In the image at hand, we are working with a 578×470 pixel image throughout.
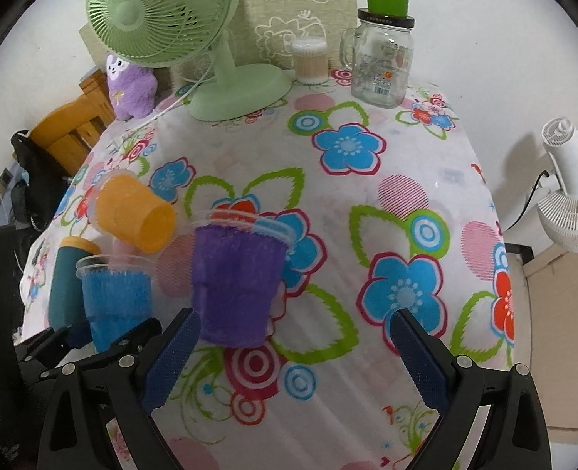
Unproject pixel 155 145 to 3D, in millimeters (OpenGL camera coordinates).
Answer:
(-210, 142, -313)

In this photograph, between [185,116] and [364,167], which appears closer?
[364,167]

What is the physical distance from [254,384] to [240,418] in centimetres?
3.4

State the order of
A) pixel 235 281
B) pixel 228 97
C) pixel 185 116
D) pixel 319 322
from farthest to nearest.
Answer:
pixel 185 116, pixel 228 97, pixel 319 322, pixel 235 281

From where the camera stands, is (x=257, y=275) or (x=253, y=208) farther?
(x=253, y=208)

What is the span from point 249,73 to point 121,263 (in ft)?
1.141

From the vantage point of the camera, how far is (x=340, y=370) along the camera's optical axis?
0.150 meters

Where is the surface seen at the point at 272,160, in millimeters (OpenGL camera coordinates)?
(-19, 83, -254)

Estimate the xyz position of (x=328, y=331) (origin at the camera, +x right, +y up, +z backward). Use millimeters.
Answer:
(29, -72, -166)

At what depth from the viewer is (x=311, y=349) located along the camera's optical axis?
0.161 meters

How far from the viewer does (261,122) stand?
292mm

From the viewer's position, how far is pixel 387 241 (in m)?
0.193

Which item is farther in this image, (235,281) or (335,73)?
(335,73)

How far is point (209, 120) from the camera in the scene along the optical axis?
0.315 m

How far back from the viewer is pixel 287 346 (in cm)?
16.4

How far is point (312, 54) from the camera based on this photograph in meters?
0.283

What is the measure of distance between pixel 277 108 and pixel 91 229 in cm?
31.9

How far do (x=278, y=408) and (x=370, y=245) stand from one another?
152 millimetres

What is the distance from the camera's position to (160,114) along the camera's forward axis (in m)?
0.360

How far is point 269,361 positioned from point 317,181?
0.171m

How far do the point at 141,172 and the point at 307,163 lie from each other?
23.6 centimetres

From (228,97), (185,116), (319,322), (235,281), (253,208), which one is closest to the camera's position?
(235,281)

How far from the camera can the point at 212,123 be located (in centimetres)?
31.0
